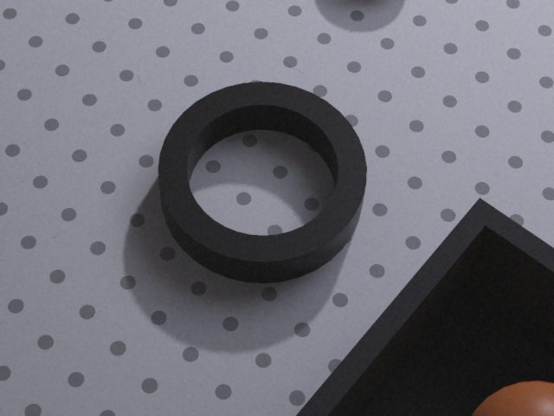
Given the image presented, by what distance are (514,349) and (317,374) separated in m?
0.097

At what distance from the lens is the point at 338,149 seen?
634mm

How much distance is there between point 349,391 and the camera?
0.521 meters

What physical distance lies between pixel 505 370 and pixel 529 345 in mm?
18

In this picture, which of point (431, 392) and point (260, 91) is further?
point (260, 91)

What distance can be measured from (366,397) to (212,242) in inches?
4.21

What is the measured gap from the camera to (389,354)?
1.812ft

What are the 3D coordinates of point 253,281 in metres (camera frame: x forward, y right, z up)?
(0.622, -0.012, -0.036)

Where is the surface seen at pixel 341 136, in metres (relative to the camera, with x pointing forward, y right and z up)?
(0.638, 0.033, 0.036)

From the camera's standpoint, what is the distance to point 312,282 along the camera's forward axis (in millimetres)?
625

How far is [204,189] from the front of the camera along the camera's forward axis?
649 mm

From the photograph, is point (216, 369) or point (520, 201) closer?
point (216, 369)

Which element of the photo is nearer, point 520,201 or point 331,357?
point 331,357

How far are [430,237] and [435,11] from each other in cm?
14.5

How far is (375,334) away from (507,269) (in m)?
0.080

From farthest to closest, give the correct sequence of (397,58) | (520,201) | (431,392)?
(397,58) → (520,201) → (431,392)

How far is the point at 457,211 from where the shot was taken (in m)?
0.646

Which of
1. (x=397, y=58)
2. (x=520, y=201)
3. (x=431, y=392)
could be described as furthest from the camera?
(x=397, y=58)

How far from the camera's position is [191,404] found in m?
0.592

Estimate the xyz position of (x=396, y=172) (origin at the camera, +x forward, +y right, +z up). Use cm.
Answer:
(65.7, 6.3, 1.9)

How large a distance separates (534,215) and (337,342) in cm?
12.6

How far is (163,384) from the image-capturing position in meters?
0.597

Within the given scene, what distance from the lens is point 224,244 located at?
60.7 centimetres
